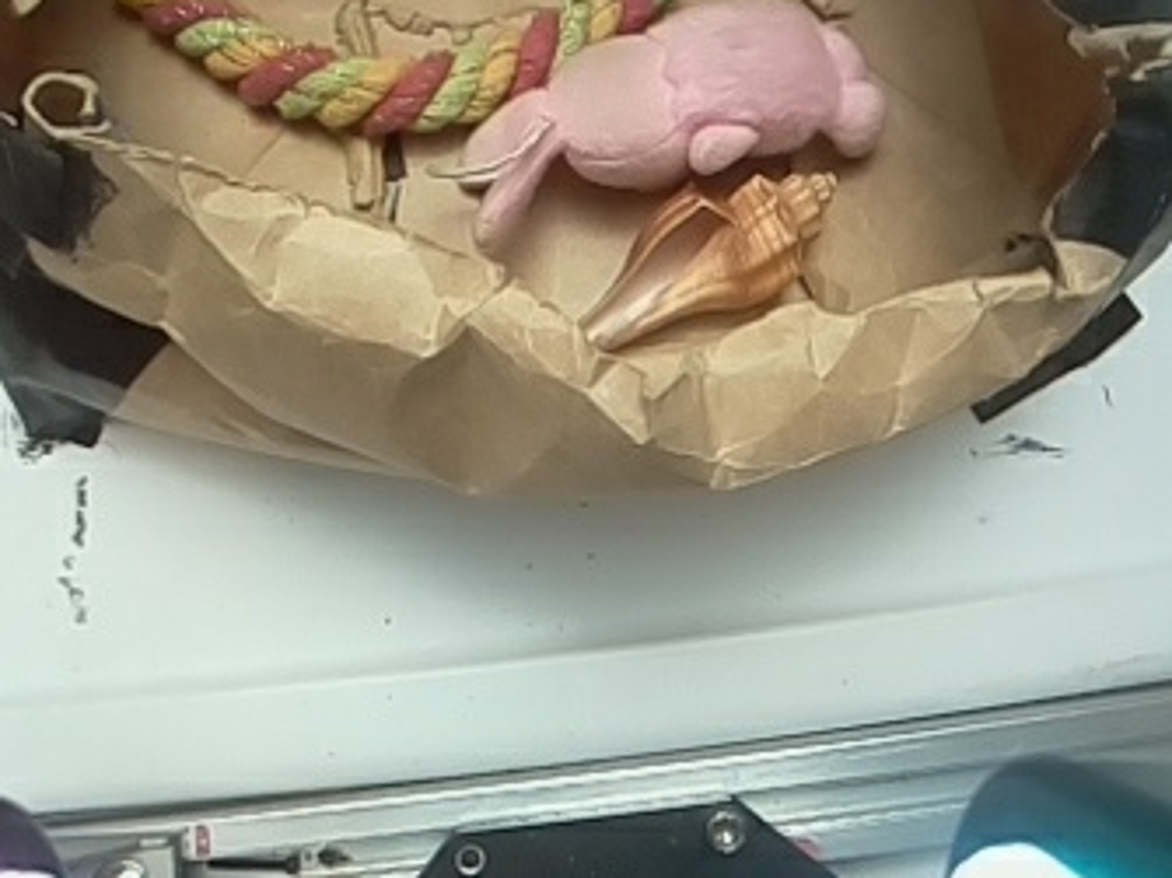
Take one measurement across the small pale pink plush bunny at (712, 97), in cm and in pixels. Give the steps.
Physical size ≈ 9.8 cm
Edges: (462, 160), (863, 60)
Size in pixels = √((863 − 462)² + (160 − 60)²) = 413 px
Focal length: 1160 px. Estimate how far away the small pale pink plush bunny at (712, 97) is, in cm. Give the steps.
Depth = focal length × physical size / size in pixels = 1160 × 9.8 / 413 = 27.5 cm
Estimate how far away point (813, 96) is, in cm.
26.2
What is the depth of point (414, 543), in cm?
28.5
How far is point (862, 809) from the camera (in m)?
0.28
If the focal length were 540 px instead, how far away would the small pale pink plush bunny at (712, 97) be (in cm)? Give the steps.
Depth = focal length × physical size / size in pixels = 540 × 9.8 / 413 = 12.8 cm
